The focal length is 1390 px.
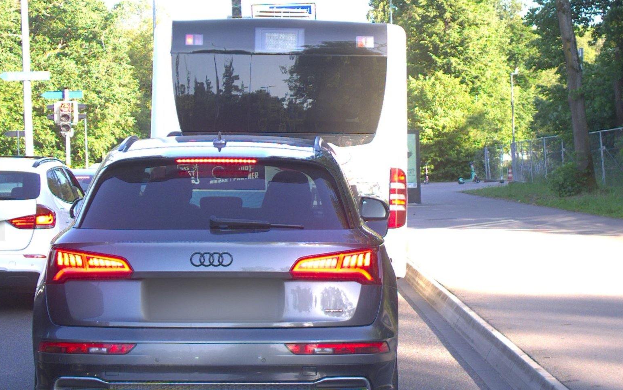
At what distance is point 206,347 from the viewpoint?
648 cm

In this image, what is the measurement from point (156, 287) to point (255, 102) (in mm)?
6854

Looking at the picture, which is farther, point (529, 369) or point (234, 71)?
point (234, 71)

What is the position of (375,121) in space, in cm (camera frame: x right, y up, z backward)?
(61, 70, -1328)

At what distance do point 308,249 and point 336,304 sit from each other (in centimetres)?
30

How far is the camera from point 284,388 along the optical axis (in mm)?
6453

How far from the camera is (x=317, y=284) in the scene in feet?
21.9

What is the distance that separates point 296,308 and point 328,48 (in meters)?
6.97

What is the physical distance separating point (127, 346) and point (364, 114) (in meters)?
7.08

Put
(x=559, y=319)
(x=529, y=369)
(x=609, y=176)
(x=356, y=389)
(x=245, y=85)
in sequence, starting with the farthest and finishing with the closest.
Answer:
(x=609, y=176), (x=245, y=85), (x=559, y=319), (x=529, y=369), (x=356, y=389)

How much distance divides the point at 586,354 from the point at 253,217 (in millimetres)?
3537

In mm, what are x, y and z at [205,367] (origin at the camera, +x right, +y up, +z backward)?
(-492, -794, -6469)

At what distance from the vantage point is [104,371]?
6.46m

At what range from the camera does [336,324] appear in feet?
21.6

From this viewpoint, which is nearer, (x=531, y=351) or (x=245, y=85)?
(x=531, y=351)

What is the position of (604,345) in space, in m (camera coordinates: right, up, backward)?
(2.11, -1.08, -10.04)

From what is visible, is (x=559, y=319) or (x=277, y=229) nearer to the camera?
(x=277, y=229)

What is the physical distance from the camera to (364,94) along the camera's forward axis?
13279 millimetres

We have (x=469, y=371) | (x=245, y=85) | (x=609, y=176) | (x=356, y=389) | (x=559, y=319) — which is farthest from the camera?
(x=609, y=176)

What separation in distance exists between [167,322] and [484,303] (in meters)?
6.93

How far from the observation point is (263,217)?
22.8ft

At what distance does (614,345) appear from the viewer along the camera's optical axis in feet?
32.6

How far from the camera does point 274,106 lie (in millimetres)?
13271
